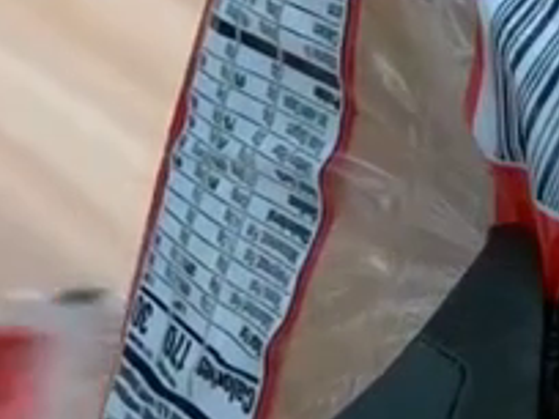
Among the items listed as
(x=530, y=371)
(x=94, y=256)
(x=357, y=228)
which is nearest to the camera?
(x=530, y=371)

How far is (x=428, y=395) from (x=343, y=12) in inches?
3.08

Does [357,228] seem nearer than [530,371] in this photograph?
No

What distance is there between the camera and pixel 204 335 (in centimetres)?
15.2

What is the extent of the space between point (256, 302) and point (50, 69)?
0.919ft

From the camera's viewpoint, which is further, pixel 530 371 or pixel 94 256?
pixel 94 256

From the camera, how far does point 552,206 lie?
0.096 metres

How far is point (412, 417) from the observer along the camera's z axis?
0.206ft

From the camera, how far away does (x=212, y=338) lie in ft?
0.494

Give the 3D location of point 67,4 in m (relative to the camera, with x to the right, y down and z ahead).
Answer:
(-0.090, -0.091, 0.406)

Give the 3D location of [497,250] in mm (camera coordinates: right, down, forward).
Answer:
(24, 5, 95)

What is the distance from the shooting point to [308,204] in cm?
13.9

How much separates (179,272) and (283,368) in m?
0.024

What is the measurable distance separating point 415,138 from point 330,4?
25 mm

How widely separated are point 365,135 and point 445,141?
0.013m

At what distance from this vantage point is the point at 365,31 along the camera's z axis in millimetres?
129

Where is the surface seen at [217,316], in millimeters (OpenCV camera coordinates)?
(-9, 17, 150)

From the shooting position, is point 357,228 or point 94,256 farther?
point 94,256

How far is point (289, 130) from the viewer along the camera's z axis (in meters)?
0.140

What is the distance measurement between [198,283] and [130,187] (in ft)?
0.759

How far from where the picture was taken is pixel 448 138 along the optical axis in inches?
4.83

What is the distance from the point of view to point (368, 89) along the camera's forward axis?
130mm

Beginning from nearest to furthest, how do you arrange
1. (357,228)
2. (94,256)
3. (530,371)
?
(530,371)
(357,228)
(94,256)
